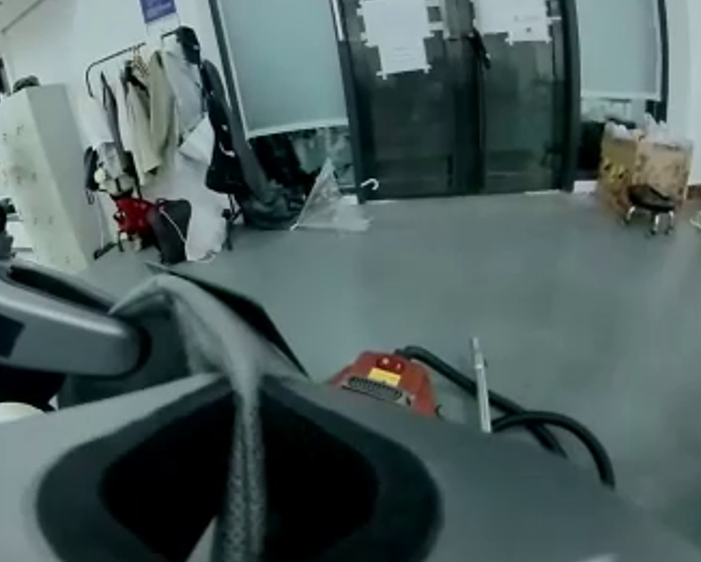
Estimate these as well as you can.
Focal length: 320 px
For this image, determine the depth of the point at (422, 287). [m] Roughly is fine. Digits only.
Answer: 1.7
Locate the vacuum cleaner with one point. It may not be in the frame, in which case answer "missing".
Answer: (388, 377)
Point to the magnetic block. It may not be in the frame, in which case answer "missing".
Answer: missing
